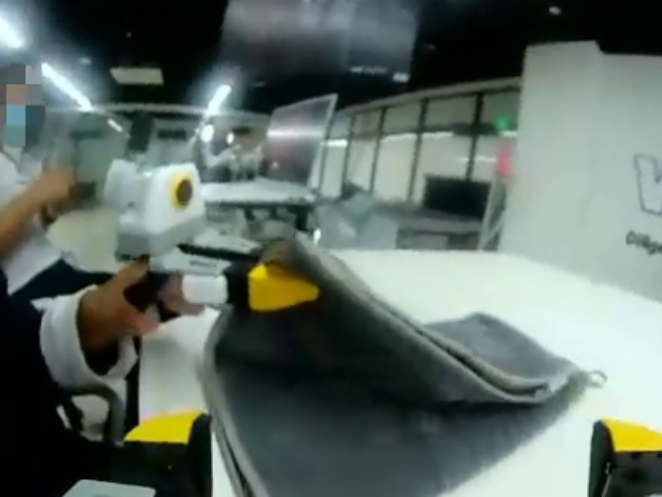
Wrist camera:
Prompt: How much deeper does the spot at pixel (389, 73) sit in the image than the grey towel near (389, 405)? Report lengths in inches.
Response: 17.1 inches

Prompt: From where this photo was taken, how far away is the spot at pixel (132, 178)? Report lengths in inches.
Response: 9.0 inches

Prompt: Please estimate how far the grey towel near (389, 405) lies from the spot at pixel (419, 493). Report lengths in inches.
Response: 3.6 inches

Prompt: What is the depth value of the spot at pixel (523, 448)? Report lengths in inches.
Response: 7.3 inches

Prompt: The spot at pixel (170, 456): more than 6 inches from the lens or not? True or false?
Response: false

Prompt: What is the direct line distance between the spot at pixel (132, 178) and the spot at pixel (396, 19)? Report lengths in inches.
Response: 27.5 inches

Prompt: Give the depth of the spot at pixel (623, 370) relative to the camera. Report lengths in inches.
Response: 11.2 inches

